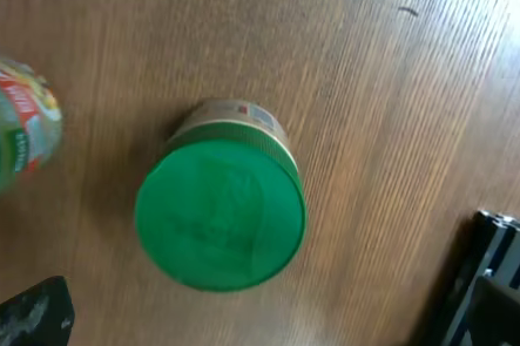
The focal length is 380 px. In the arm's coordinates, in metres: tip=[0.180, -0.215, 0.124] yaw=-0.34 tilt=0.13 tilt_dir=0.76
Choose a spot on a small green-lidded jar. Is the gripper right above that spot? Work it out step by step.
Small green-lidded jar: pixel (220, 210)
Spot straight below the gripper: (266, 205)
Offset right in the picture ≈ -0.018 m
Offset up in the picture ≈ -0.001 m
Picture right, in the arm's axes = (cos(yaw), sin(yaw)) = (cos(-0.34), sin(-0.34)) = (0.943, -0.333)
Picture up, in the arm's axes = (-sin(yaw), cos(yaw)) = (0.333, 0.943)
Move = offset right · picture right + offset up · picture up = -0.018 · (0.943, -0.333) + (-0.001) · (0.333, 0.943) = (-0.017, 0.005) m
Goal = tip + move = (0.180, -0.215) + (-0.017, 0.005) = (0.163, -0.210) m
Distance to move = √((-0.017)² + 0.005²) = 0.018 m
Lined up (within 0.02 m)? 0.018 < 0.02, so yes
